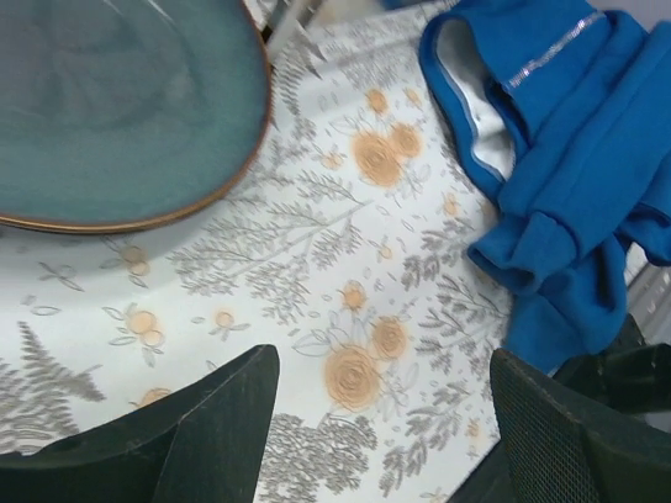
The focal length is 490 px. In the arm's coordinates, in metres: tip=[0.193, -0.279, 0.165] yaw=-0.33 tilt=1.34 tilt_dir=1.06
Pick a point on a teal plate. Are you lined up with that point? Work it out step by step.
Teal plate: at (136, 101)
Going straight down, the gripper lands at: (218, 418)
Error right in the picture ~ -0.077 m
Error up in the picture ~ 0.153 m
Picture right, in the arm's axes = (cos(yaw), sin(yaw)) = (cos(-0.33), sin(-0.33)) = (0.946, -0.324)
Picture up, in the arm's axes = (-sin(yaw), cos(yaw)) = (0.324, 0.946)
Move = error right * picture right + error up * picture up = -0.077 * (0.946, -0.324) + 0.153 * (0.324, 0.946) = (-0.023, 0.170) m
Goal = tip + move = (0.193, -0.279) + (-0.023, 0.170) = (0.170, -0.109) m
Distance to move = sqrt((-0.023)**2 + 0.170**2) = 0.172 m
Lined up (within 0.02 m)? 0.172 >= 0.02, so no
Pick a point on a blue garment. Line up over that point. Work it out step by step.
Blue garment: at (607, 114)
Going straight down, the gripper lands at: (218, 418)
Error right in the picture ~ 0.283 m
Error up in the picture ~ 0.294 m
Picture right, in the arm's axes = (cos(yaw), sin(yaw)) = (cos(-0.33), sin(-0.33)) = (0.946, -0.324)
Picture up, in the arm's axes = (-sin(yaw), cos(yaw)) = (0.324, 0.946)
Move = error right * picture right + error up * picture up = 0.283 * (0.946, -0.324) + 0.294 * (0.324, 0.946) = (0.363, 0.186) m
Goal = tip + move = (0.193, -0.279) + (0.363, 0.186) = (0.556, -0.093) m
Distance to move = sqrt(0.363**2 + 0.186**2) = 0.408 m
Lined up to begin with (within 0.02 m)? 0.408 >= 0.02, so no
